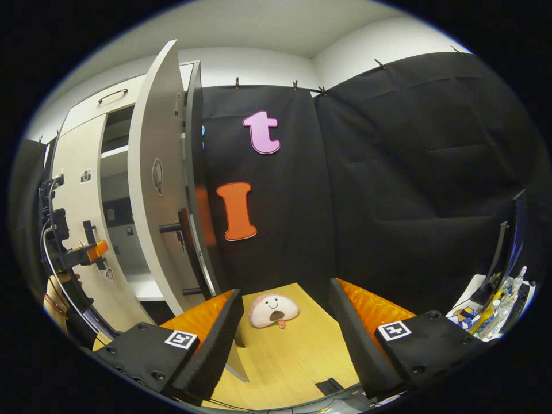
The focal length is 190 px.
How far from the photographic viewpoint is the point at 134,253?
601 millimetres

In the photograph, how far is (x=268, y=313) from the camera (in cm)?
64.0

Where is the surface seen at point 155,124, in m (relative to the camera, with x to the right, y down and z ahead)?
(-0.163, -0.127, 0.186)

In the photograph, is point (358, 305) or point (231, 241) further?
point (231, 241)

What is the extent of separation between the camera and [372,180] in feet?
3.00

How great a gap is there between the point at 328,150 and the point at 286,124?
33.4 cm

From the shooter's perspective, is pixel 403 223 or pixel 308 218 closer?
pixel 403 223

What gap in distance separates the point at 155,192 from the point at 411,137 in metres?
1.00

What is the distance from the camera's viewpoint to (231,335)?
0.10m

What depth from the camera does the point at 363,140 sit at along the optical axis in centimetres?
91.5

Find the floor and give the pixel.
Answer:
(291, 356)

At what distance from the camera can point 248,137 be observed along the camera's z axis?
917 millimetres

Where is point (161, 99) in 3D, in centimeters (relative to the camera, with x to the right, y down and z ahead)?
(-17.3, -18.5, 19.1)

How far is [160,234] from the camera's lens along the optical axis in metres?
0.19

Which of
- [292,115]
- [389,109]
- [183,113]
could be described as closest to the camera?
[183,113]

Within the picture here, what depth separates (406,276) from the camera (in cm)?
76.7

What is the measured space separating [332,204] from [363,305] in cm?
111.7

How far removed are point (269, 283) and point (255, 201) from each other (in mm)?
542
